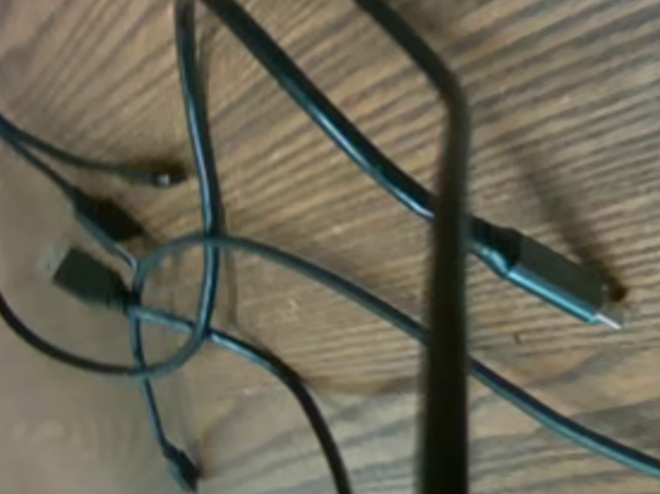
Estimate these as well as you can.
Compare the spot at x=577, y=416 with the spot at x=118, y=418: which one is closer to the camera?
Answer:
the spot at x=577, y=416
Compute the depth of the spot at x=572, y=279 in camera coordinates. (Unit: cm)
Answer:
15.6cm
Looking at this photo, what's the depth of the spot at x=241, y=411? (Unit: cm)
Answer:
31.5cm
